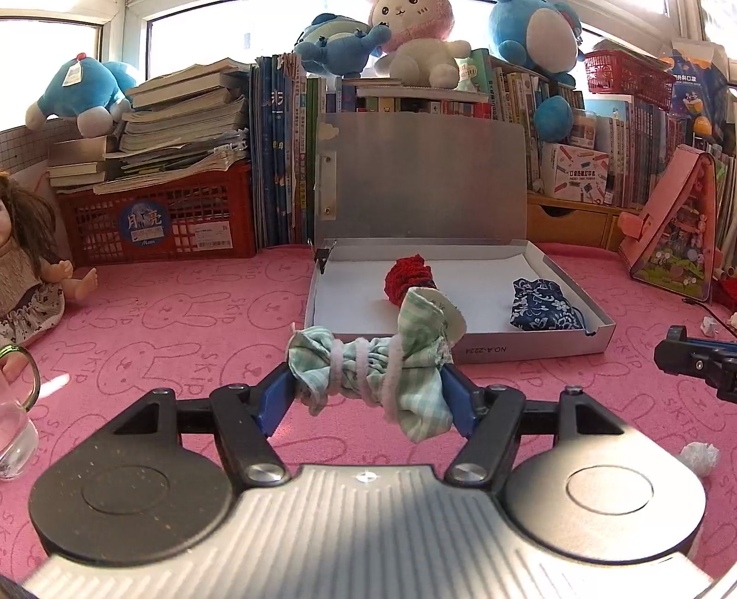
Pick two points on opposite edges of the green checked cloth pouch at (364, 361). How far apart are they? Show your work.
True size ≈ 6.5 cm
Edge pixels: (287, 357), (443, 367)
Apparent size = √((443 - 287)² + (367 - 357)²) = 156 px
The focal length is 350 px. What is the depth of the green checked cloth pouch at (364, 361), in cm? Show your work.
Depth = focal length · true size / apparent size = 350 · 6.5 / 156 = 14.6 cm
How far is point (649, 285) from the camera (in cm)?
43.4
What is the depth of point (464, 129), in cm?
46.3
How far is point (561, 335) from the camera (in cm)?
27.2
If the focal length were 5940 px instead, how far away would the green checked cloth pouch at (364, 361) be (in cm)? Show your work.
Depth = focal length · true size / apparent size = 5940 · 6.5 / 156 = 247.5 cm
